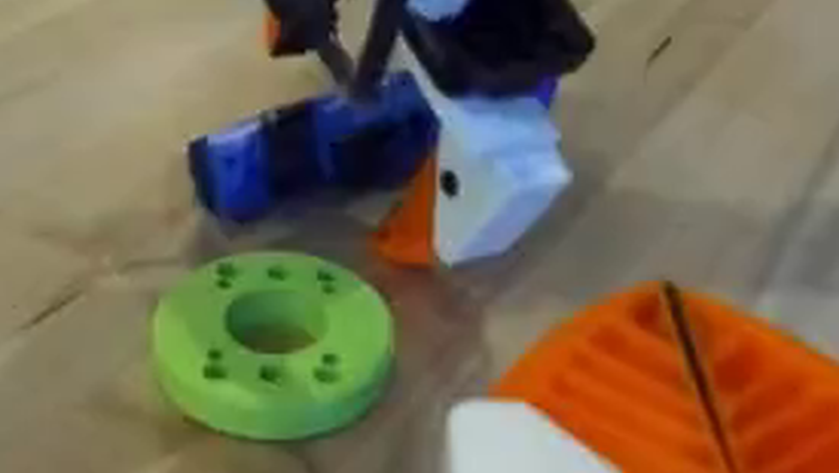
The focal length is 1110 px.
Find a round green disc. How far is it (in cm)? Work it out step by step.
Pixel: (270, 324)
Edge pixels: (154, 346), (392, 346)
Span in pixels = 392 - 154 = 238 px
Actual span ≈ 8.5 cm
Distance = focal length · actual span / span in pixels = 1110 · 8.5 / 238 = 39.6 cm
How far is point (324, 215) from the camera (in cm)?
49.9
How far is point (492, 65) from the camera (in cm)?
39.8
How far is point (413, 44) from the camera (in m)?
0.399
